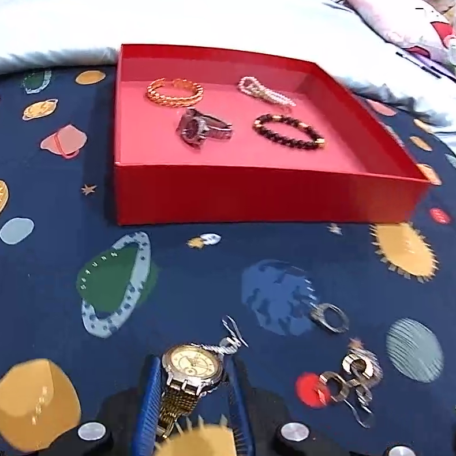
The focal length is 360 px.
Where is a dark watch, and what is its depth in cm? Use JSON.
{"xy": [204, 127], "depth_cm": 28.0}
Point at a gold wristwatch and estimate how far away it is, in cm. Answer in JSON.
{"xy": [192, 365], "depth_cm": 12.3}
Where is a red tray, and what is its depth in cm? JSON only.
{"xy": [267, 196], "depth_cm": 22.3}
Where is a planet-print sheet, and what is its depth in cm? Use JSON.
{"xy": [7, 301], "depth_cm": 18.4}
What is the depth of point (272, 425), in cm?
7.9
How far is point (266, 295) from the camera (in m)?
0.211
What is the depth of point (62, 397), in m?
0.158
